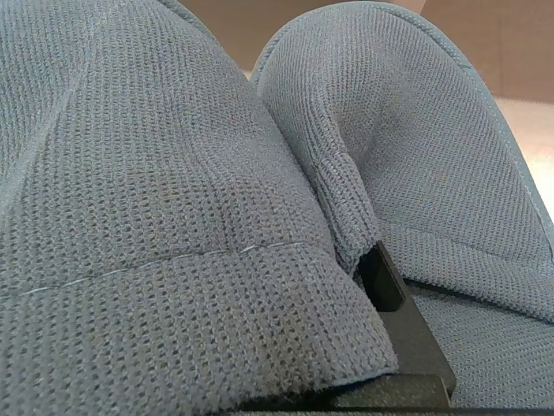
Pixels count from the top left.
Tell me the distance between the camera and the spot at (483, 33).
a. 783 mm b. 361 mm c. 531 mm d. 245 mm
a. 783 mm
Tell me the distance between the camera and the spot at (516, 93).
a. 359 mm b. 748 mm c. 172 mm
b. 748 mm
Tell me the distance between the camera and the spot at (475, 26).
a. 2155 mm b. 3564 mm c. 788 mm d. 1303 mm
c. 788 mm
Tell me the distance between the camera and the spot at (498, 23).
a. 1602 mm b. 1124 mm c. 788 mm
c. 788 mm
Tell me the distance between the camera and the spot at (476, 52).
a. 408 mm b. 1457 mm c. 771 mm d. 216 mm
c. 771 mm
